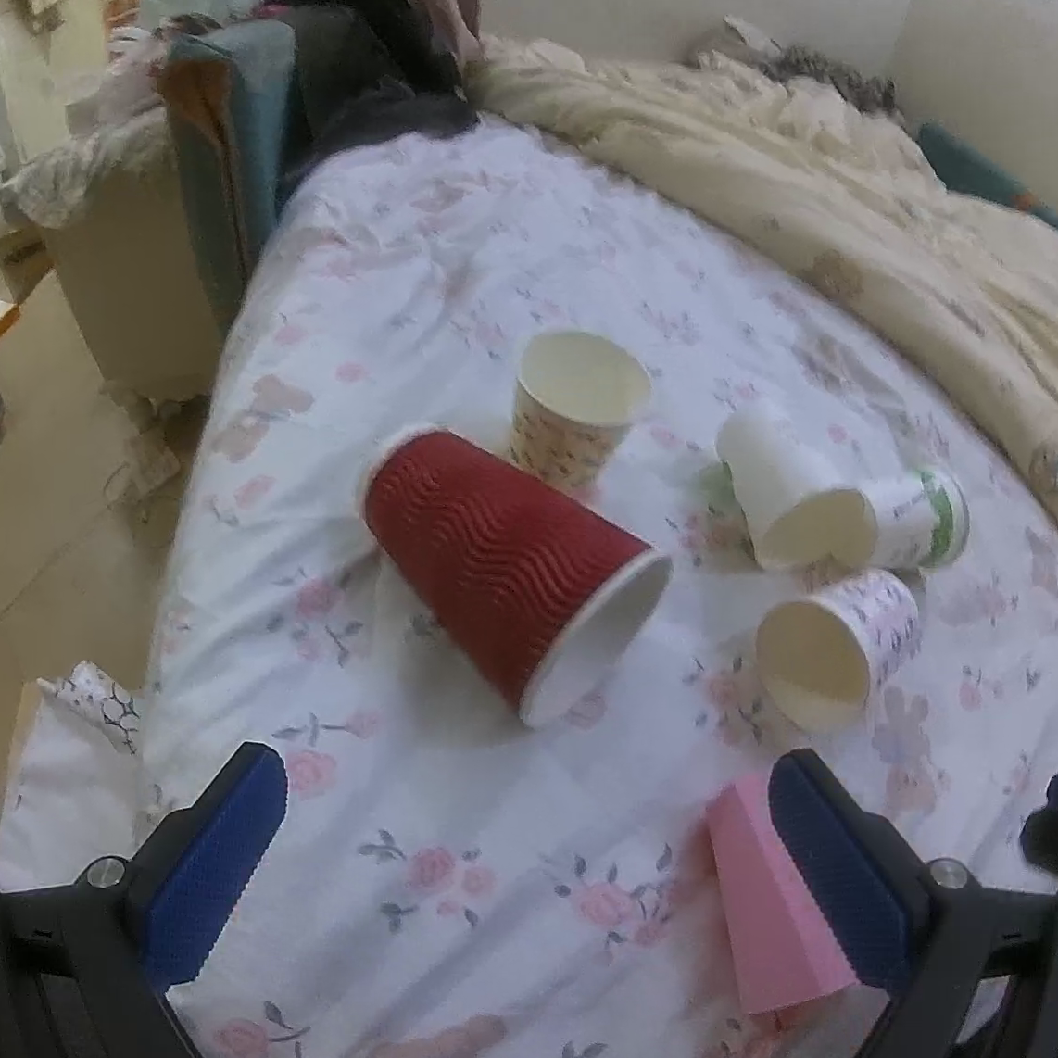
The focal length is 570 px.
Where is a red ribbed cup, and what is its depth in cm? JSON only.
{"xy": [535, 584], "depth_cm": 19.5}
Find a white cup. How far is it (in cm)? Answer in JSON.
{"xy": [828, 647], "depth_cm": 23.1}
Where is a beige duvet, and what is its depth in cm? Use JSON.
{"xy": [885, 220], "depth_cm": 49.4}
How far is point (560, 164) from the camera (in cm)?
56.4
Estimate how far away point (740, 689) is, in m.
0.271
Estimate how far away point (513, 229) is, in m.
0.438
